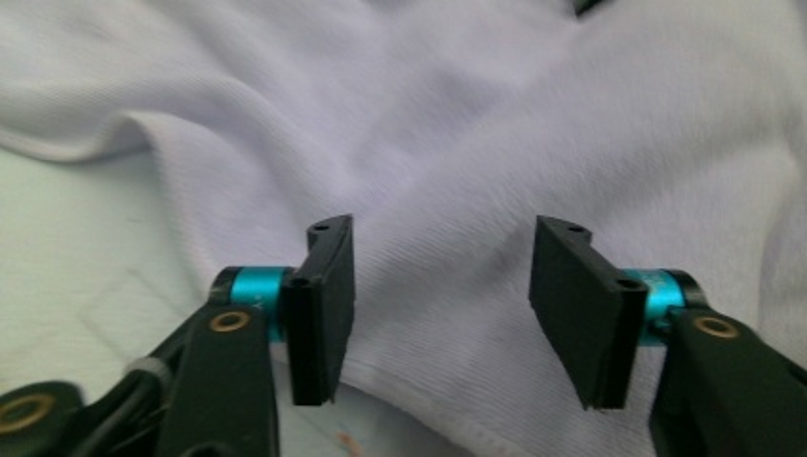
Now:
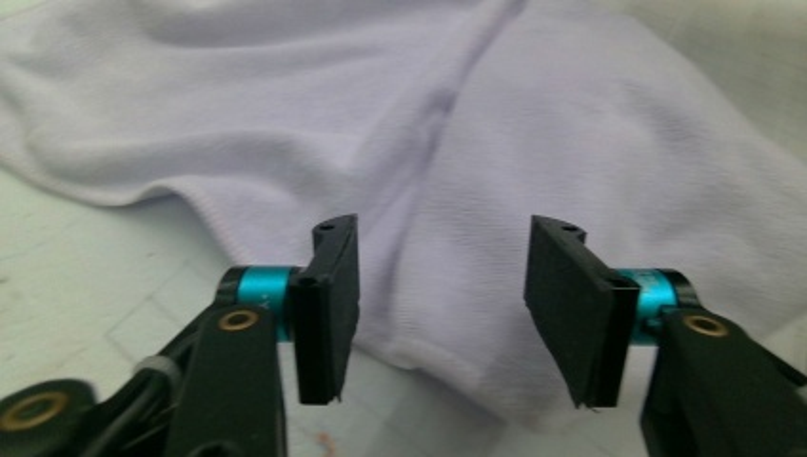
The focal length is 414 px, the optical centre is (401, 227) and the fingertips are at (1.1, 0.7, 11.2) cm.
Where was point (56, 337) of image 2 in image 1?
[19, 318]
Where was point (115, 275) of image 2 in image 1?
[87, 243]
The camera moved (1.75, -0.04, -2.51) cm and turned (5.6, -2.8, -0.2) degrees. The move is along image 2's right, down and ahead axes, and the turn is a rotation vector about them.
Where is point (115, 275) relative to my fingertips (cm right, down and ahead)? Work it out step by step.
Match in image 1: (87, 243)
Lens distortion: small
With the camera's turn undone = (87, 243) rotated by (-5.6, 2.8, 0.2) degrees = (115, 282)
Shift in y = 282 − 275 = 7 px, too small to triangulate
Estimated depth ≈ 17.3 cm
Right of the camera = (x − centre x) × depth ÷ focal length = (115 − 401) × 17.3 ÷ 414 = -12.0 cm
Down from the camera = (y − centre y) × depth ÷ focal length = (275 − 227) × 17.3 ÷ 414 = 2.0 cm
From the fingertips = (right, down, depth) − fingertips = (-12.0, 2.0, 17.3) − (1.1, 0.7, 11.2) = (-13.1, 1.3, 6.1) cm
Between the fingers? no
